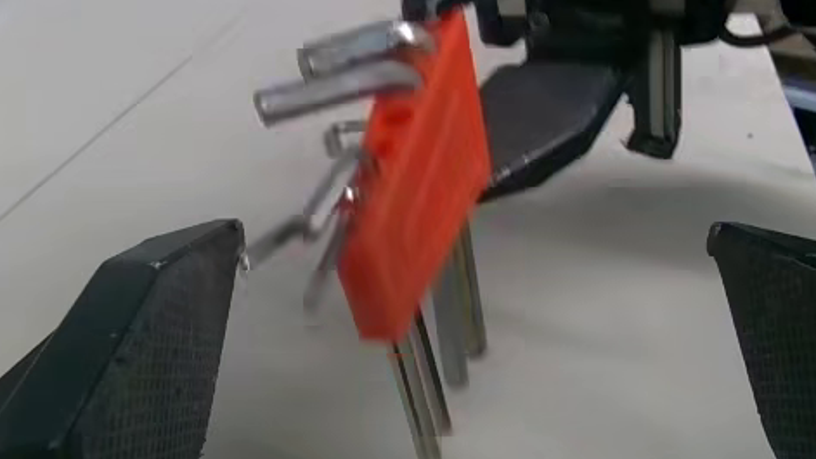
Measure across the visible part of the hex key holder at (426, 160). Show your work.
Physical size ~ 5.0 cm
Edge pixels: (385, 339), (461, 10)
Apparent size = sqrt((461 - 385)**2 + (339 - 10)**2) = 338 px
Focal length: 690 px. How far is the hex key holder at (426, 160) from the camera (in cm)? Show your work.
Depth = focal length * physical size / apparent size = 690 * 5.0 / 338 = 10.2 cm
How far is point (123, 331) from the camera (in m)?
0.065
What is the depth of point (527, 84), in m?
0.165
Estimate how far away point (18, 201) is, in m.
0.308
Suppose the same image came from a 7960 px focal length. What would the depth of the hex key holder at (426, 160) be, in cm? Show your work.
Depth = focal length * physical size / apparent size = 7960 * 5.0 / 338 = 117.8 cm
